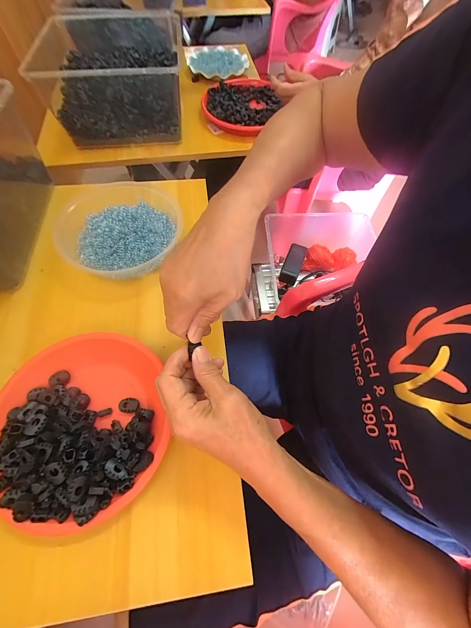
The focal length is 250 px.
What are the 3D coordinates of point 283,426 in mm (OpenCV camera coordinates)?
(98, 229, 509)

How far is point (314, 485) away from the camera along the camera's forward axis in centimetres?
22.2

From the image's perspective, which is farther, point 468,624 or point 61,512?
point 61,512

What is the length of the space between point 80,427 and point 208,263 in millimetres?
231

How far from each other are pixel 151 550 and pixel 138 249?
0.369 meters

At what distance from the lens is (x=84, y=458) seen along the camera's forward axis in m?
0.258

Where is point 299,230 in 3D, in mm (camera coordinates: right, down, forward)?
(195, -253, 761)

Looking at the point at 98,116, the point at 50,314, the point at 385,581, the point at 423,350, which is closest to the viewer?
the point at 423,350

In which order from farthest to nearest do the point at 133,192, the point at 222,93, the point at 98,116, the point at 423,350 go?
the point at 222,93, the point at 98,116, the point at 133,192, the point at 423,350

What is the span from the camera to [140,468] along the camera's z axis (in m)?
0.256

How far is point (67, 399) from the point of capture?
0.295m

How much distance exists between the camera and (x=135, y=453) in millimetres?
261

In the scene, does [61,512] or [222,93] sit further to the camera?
[222,93]

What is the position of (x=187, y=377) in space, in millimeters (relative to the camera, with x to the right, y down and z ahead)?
(-50, 66, 261)

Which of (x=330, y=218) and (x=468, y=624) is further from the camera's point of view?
(x=330, y=218)

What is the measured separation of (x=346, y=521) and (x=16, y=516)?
0.295m

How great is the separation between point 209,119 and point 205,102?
92 millimetres

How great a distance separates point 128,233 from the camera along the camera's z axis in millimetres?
390

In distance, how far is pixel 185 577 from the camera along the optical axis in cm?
24.0

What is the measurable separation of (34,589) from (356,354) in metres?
0.371

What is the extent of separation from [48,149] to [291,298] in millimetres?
757

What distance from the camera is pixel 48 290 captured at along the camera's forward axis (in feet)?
1.226

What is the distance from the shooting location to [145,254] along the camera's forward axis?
38.9 cm
